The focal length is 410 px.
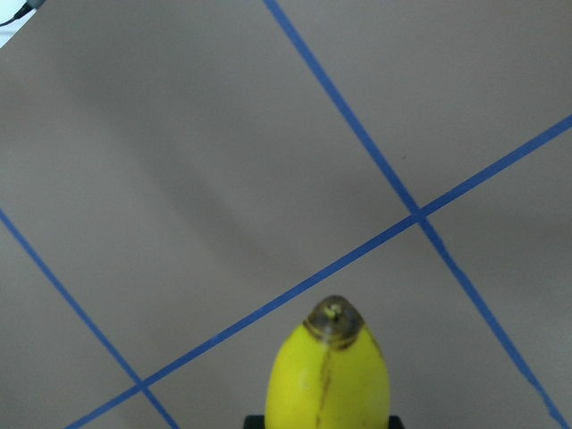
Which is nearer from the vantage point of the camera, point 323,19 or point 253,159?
point 323,19

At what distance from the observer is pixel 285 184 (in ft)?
1.418

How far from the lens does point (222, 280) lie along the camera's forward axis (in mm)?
471

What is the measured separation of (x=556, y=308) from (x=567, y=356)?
0.054 metres

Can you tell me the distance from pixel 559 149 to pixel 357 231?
19.8cm

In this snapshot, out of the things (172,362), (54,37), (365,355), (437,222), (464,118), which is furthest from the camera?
(172,362)

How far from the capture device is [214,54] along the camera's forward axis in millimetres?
414

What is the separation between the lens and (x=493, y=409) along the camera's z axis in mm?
446

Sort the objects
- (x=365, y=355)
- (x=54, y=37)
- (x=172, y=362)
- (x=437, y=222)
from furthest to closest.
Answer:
(x=172, y=362), (x=54, y=37), (x=437, y=222), (x=365, y=355)

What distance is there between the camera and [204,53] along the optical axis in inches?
16.38

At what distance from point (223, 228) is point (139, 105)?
0.160 meters

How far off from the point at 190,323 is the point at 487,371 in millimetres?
335

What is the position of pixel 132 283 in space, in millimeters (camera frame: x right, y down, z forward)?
(-184, 85, 495)

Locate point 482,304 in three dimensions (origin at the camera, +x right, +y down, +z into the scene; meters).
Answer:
(0.201, 0.094, 0.422)

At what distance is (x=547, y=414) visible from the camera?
17.14 inches

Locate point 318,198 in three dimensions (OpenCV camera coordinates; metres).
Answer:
(0.034, -0.015, 0.429)

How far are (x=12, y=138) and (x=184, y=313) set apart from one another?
0.941ft

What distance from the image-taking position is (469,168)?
15.53 inches

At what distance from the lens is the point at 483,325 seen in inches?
16.81

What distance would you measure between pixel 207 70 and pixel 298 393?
356 mm

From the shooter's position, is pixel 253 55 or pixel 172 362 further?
pixel 172 362

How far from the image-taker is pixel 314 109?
409 mm

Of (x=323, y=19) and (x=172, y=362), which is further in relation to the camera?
(x=172, y=362)
